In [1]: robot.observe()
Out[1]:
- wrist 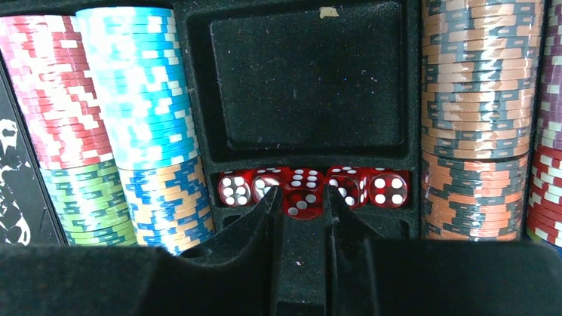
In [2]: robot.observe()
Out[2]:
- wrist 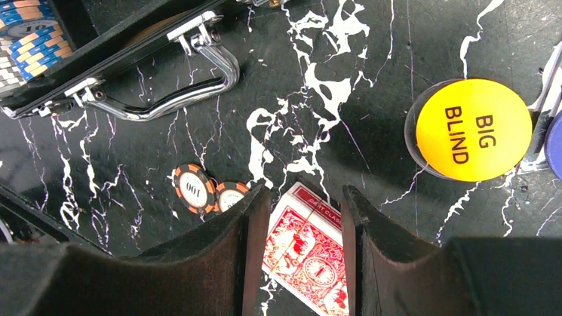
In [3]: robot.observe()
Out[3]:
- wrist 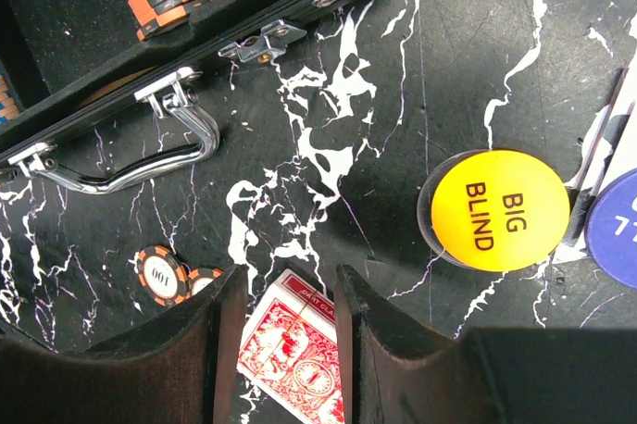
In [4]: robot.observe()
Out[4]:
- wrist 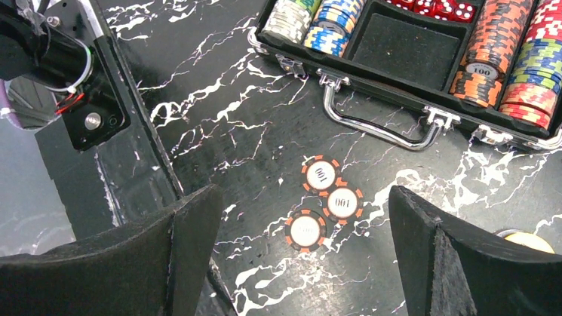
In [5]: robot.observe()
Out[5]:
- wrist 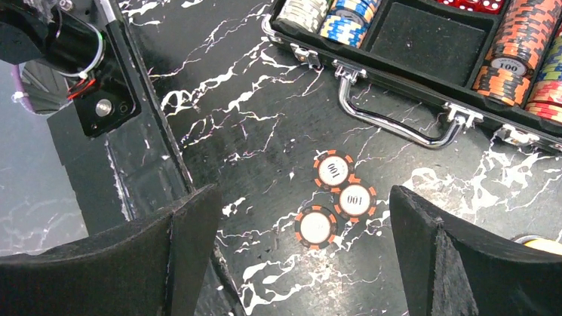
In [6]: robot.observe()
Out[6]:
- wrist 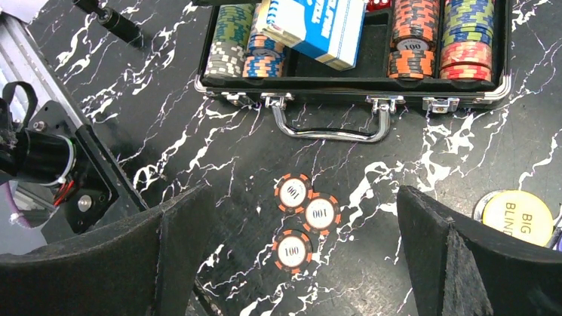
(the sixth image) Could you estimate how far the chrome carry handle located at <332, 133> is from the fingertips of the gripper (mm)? 172mm
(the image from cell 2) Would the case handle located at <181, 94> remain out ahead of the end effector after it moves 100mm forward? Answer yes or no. no
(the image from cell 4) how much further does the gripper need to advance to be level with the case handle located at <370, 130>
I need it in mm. 137mm
